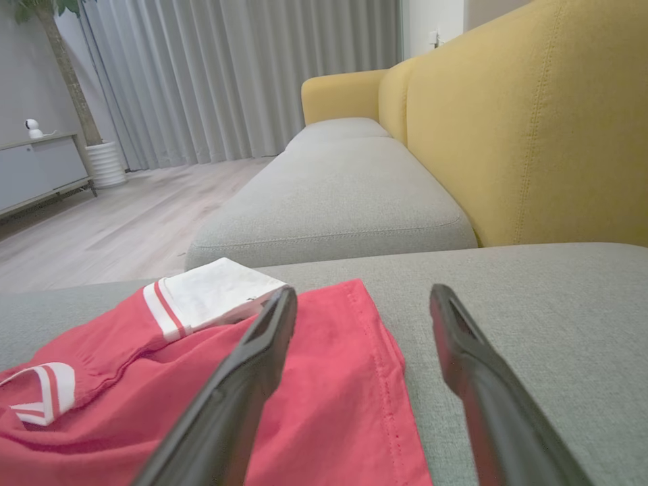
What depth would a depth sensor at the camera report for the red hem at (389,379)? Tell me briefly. The camera is 0.19 m from the red hem at (389,379).
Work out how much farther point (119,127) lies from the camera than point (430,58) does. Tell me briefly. About 2.72 m.
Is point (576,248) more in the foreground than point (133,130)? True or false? True.
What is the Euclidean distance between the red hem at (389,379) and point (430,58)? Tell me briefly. 1.15 m
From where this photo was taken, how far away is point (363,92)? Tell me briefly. Its depth is about 2.63 m.
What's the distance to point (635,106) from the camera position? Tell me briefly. The depth is 0.42 m.
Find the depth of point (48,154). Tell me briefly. 2.48 m.
